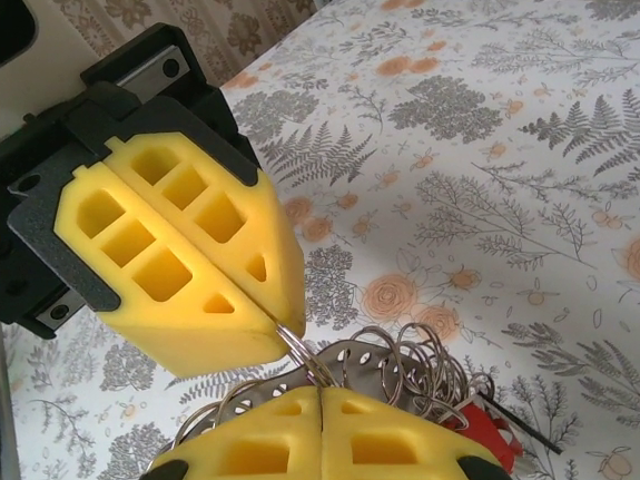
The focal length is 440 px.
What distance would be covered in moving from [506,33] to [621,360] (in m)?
0.383

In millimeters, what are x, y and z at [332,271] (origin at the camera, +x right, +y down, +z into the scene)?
(10, 26, 360)

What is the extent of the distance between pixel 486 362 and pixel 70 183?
24.6cm

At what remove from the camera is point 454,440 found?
0.067 meters

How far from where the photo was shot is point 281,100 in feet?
1.925

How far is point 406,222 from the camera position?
36.3 centimetres

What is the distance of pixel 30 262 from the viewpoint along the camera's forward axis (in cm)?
13.0

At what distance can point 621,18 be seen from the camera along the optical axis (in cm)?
42.0

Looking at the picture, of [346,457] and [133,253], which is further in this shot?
[133,253]

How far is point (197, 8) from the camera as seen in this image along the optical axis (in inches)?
27.83

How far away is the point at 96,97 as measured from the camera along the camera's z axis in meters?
0.122

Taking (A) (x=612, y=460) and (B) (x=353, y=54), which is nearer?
(A) (x=612, y=460)

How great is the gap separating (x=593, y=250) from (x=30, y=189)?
1.013 ft

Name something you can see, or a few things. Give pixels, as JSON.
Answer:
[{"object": "red key", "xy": [491, 434]}, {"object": "keyring", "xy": [385, 360]}]

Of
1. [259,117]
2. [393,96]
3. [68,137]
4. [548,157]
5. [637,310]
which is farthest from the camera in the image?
[259,117]

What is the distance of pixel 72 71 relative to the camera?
128 mm

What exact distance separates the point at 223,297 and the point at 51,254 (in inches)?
1.61

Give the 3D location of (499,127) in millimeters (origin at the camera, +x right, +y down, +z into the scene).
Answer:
(161, -101, 391)
